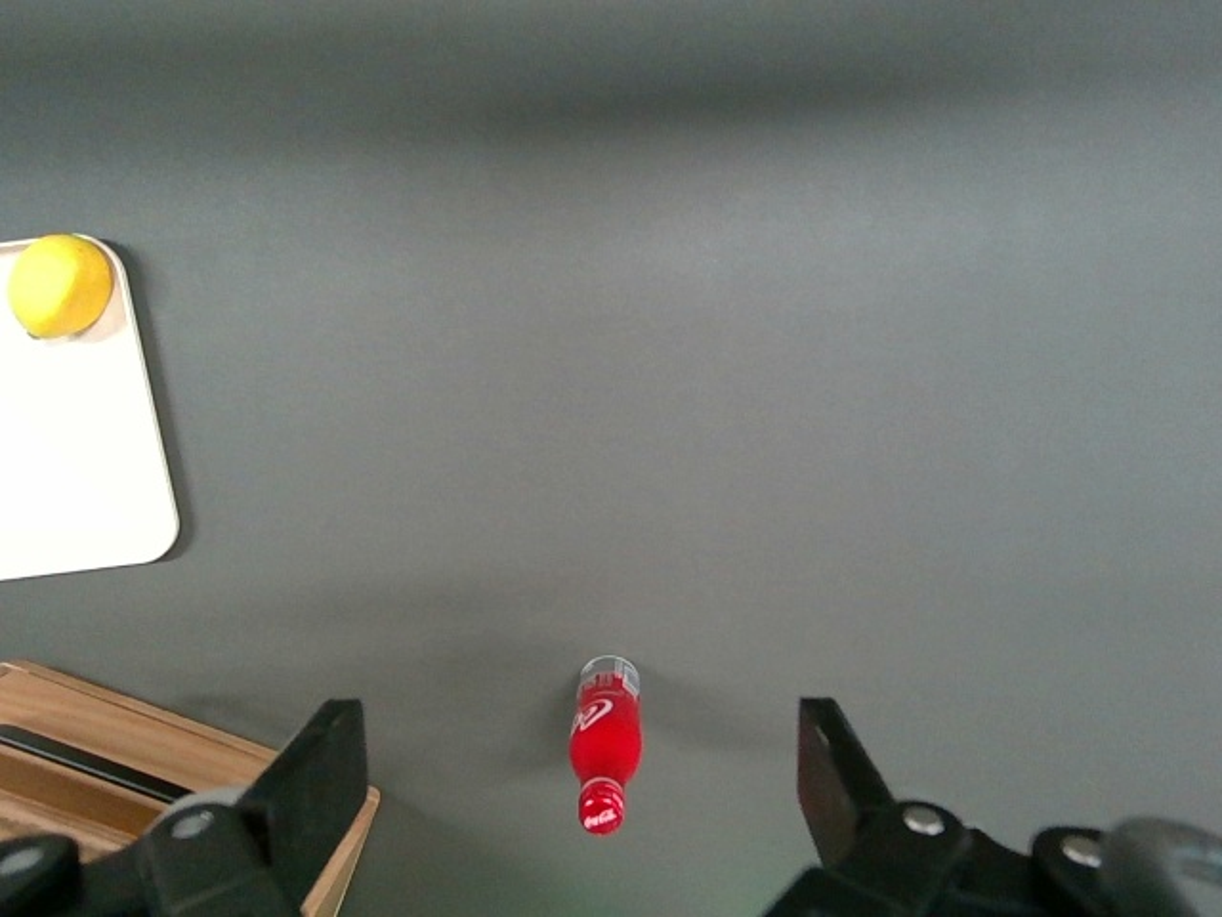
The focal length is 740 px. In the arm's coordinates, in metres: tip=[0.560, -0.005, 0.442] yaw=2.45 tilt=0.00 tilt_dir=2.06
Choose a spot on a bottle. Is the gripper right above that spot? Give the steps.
Bottle: pixel (604, 736)
Spot straight below the gripper: (609, 452)
Gap right in the picture ≈ -0.005 m
Gap up in the picture ≈ -0.185 m
Picture right, in the arm's axes = (cos(yaw), sin(yaw)) = (cos(2.45), sin(2.45)) = (-0.770, 0.638)
Picture up, in the arm's axes = (-sin(yaw), cos(yaw)) = (-0.638, -0.770)
Move = gap right × picture right + gap up × picture up = -0.005 × (-0.770, 0.638) + (-0.185) × (-0.638, -0.770) = (0.122, 0.139) m
Goal = tip + move = (0.560, -0.005) + (0.122, 0.139) = (0.682, 0.134) m
Length of the move = √(0.122² + 0.139²) = 0.185 m
Lined up (within 0.02 m)? 0.185 ≥ 0.02, so no
